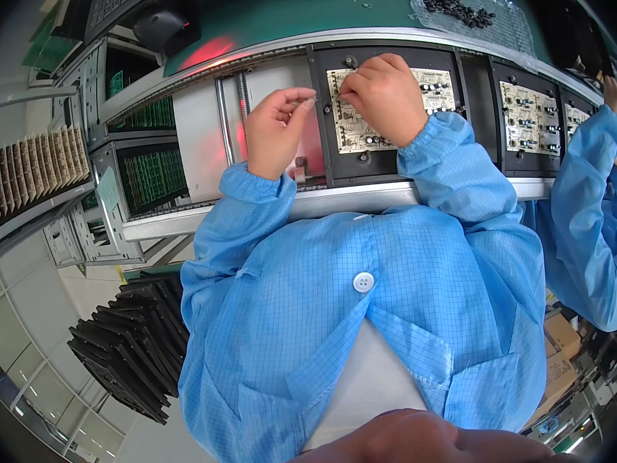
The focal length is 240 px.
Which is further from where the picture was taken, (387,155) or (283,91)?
(387,155)

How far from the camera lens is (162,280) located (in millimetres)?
561

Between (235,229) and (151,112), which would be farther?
(151,112)

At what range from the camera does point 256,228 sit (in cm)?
34.5

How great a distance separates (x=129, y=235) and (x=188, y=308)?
25.3cm

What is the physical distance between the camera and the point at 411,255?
0.694ft

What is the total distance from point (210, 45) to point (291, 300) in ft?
1.362

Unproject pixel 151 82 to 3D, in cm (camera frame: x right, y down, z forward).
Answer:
(-28.7, -27.6, 30.3)

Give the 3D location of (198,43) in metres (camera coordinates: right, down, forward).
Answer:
(-0.191, -0.331, 0.286)

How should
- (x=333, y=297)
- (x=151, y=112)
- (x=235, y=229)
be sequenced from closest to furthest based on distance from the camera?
(x=333, y=297) < (x=235, y=229) < (x=151, y=112)

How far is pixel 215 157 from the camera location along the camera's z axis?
465 millimetres

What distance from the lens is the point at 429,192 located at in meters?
0.311

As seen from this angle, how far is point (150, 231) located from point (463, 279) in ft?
1.775

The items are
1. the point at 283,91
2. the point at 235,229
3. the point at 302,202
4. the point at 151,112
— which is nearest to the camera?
the point at 283,91

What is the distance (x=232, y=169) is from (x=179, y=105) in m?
0.284

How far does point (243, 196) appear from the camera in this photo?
0.295 metres

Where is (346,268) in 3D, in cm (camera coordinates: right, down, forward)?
(3.8, 3.6, 23.0)

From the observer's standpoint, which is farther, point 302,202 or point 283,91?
point 302,202

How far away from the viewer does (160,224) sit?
0.421m

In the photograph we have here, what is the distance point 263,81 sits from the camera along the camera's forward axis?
0.412 m

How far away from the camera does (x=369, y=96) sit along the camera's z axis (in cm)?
24.1

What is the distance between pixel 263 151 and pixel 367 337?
0.244 metres

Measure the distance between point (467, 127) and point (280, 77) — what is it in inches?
14.12
